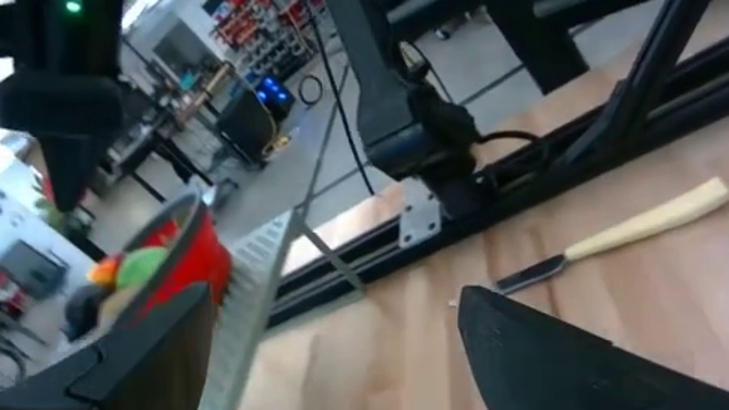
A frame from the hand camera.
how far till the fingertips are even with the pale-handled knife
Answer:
22 centimetres
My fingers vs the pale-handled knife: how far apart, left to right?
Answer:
27 centimetres to the right
